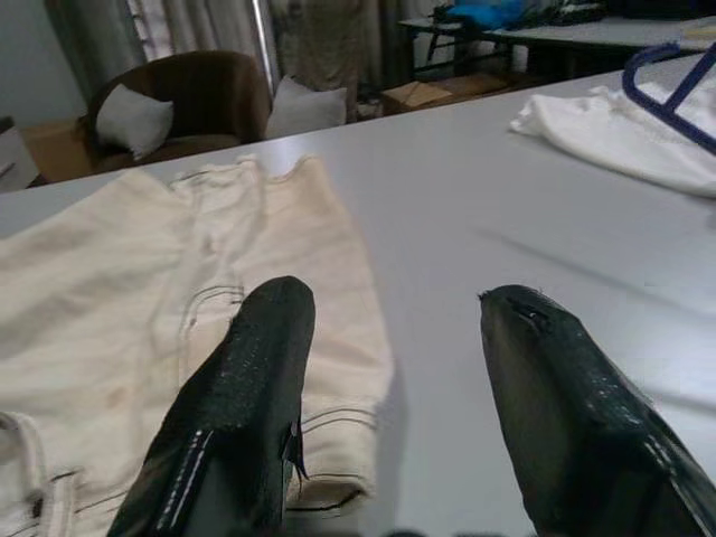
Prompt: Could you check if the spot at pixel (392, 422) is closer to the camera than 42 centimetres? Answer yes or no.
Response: yes

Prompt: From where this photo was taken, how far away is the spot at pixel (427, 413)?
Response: Estimated at 23.5 centimetres.

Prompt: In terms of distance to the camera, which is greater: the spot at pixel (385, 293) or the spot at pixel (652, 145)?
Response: Probably the spot at pixel (652, 145).

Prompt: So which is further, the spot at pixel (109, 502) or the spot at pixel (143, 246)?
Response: The spot at pixel (143, 246) is further away.

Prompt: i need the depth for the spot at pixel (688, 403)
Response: Roughly 22.0 centimetres from the viewpoint.

